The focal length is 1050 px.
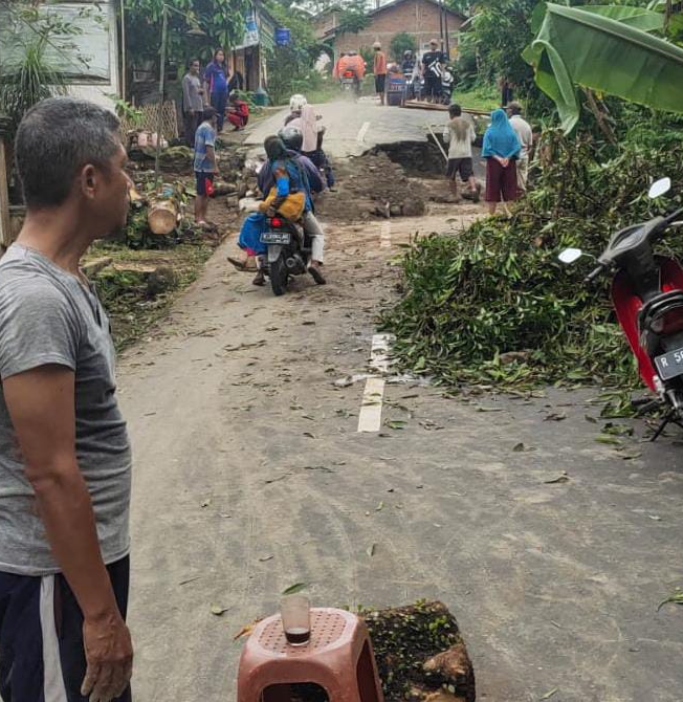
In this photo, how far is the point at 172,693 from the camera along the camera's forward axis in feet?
12.7

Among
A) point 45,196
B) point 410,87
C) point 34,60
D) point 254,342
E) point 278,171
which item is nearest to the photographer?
point 45,196

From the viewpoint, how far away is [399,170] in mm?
22670

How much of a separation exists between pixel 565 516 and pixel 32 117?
3.88 meters

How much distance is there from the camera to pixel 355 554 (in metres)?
5.03

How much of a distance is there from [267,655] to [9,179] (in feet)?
34.0

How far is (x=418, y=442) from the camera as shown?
22.5 ft

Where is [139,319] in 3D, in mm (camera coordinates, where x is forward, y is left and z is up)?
(12023, 2304, 363)

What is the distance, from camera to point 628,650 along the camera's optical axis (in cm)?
400

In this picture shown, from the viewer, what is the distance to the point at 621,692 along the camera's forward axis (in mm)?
3700

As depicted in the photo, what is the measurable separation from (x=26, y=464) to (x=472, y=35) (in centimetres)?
2331

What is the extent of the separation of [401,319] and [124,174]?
7.68 metres

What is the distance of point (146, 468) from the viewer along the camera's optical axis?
6.55 metres

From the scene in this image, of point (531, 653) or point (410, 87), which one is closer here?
point (531, 653)

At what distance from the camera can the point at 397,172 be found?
73.7 feet

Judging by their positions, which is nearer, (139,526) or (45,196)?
(45,196)

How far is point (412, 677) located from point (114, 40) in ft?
66.0

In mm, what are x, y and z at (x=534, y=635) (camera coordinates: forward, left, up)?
(4159, -776, -1141)

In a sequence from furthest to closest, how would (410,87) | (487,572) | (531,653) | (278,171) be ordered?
(410,87) > (278,171) > (487,572) > (531,653)

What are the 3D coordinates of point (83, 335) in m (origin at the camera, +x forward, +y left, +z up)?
(2.23, 0.55, 0.03)

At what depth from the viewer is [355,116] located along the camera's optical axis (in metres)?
28.6

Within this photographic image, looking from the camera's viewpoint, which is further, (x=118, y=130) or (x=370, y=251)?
(x=370, y=251)

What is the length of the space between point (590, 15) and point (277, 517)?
176 inches
